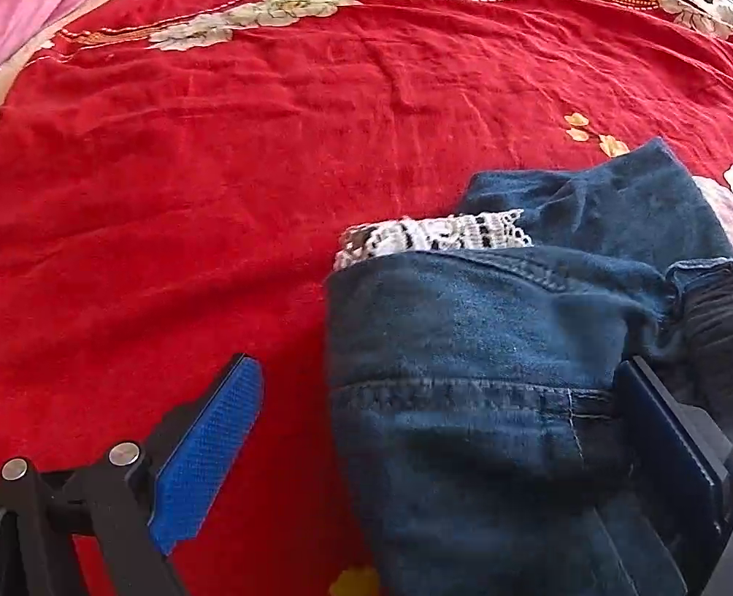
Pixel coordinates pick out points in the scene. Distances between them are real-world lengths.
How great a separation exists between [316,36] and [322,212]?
0.185 meters

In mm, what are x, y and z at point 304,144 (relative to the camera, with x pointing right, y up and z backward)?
(-35, 80, -229)

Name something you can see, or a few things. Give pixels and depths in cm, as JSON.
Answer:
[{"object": "red flowered bedspread", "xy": [297, 107], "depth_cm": 24.8}]

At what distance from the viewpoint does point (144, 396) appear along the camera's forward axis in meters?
0.156

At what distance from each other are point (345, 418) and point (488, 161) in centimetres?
16.1

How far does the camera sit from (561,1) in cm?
34.3

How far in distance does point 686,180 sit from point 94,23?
0.599 metres

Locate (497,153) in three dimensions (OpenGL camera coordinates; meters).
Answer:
(0.069, 0.076, -0.222)

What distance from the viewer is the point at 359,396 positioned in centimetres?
11.0

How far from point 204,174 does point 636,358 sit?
0.685ft

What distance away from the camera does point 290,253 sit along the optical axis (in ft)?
0.615

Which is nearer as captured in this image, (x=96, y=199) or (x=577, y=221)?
(x=577, y=221)

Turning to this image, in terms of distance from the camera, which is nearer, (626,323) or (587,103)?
(626,323)

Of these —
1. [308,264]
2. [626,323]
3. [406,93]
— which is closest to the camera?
[626,323]

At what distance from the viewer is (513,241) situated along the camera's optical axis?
0.489 ft

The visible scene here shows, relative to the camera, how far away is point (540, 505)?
0.096 meters

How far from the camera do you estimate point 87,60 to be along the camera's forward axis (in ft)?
1.063

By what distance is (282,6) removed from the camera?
35.7 cm
